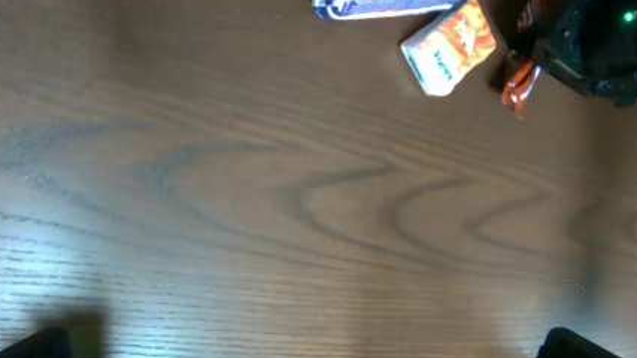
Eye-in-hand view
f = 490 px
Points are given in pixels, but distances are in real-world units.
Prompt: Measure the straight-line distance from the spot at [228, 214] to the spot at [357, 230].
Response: 11.8 cm or so.

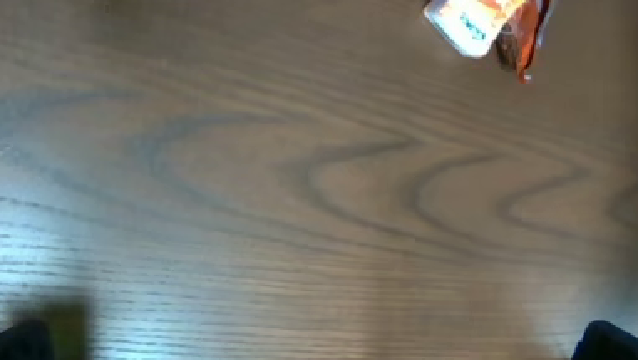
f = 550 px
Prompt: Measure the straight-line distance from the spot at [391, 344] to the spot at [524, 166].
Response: 19.7 cm or so.

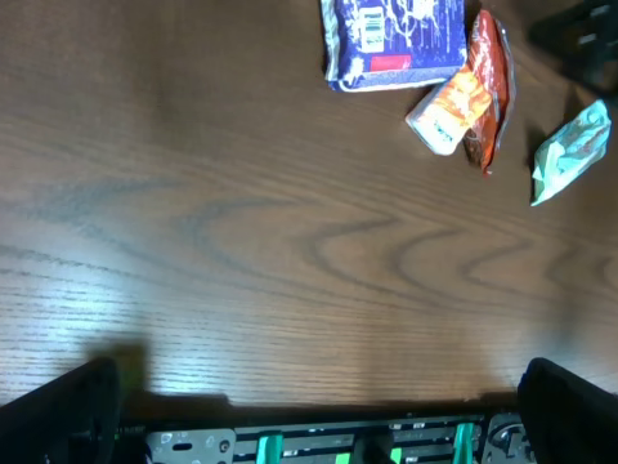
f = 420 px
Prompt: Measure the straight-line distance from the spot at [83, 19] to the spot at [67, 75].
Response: 4.2 cm or so.

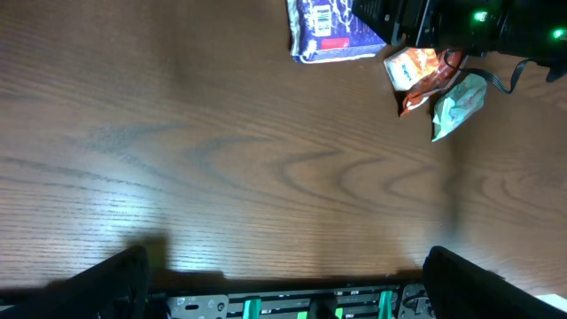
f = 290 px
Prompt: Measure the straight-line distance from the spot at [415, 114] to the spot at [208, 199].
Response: 36.8 cm or so.

